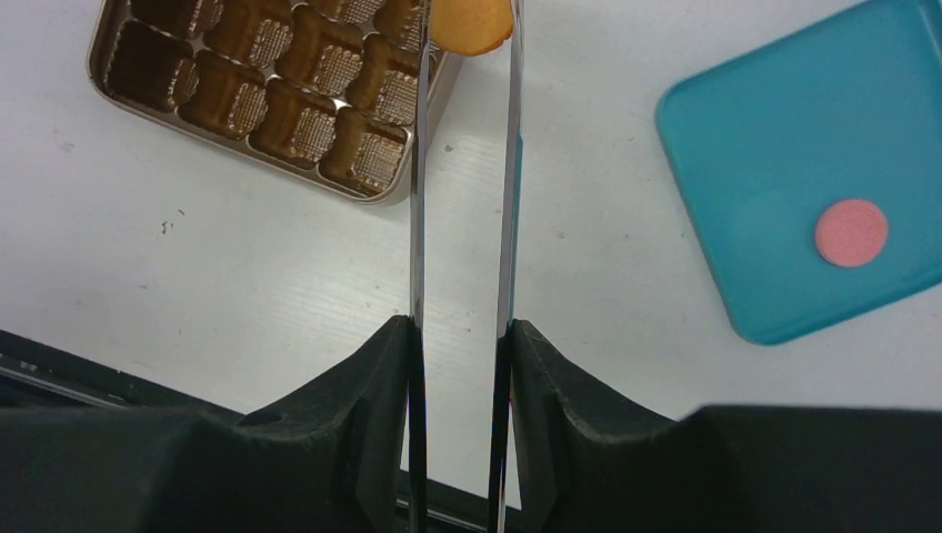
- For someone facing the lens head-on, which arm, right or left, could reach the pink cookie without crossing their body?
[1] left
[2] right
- [1]
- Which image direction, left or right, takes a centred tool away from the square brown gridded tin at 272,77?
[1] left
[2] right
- [2]
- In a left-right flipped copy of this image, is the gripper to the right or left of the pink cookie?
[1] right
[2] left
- [1]
